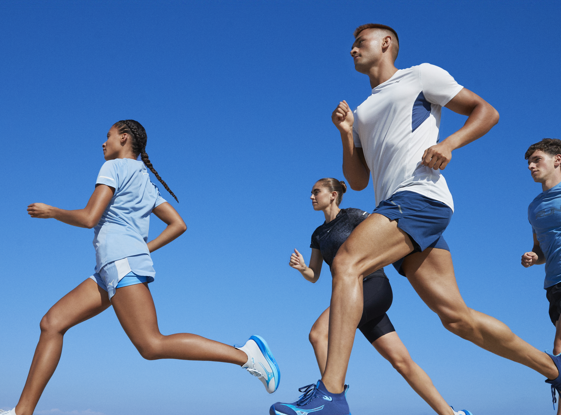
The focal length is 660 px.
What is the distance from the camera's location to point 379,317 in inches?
211

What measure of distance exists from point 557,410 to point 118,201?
3.60 meters

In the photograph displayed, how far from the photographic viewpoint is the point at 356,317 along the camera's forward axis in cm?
334

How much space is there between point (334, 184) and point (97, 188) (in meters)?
2.21

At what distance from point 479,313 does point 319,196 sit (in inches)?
87.6

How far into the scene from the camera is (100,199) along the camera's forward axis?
4.51m

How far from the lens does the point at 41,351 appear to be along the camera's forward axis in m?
4.53

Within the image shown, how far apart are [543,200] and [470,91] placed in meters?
1.99

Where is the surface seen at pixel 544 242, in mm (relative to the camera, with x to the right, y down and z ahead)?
(2169, 291, 5407)

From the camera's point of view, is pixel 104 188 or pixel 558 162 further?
pixel 558 162

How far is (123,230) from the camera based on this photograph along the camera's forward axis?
4631mm

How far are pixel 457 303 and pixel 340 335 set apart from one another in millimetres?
883

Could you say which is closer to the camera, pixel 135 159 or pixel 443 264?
pixel 443 264

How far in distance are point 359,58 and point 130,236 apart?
6.56ft

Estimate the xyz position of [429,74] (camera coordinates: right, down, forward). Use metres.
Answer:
(0.85, -0.75, 3.76)

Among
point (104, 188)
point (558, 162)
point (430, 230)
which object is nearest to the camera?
point (430, 230)

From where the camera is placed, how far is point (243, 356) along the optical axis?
4.62 metres

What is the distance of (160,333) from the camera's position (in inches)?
175

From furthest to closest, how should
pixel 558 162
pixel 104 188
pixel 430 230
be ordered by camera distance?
pixel 558 162, pixel 104 188, pixel 430 230

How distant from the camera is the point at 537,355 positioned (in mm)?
4119

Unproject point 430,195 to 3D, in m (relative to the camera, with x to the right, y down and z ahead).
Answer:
(0.81, -0.06, 3.55)

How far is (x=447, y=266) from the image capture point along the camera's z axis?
3.78 m

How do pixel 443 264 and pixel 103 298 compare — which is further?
pixel 103 298
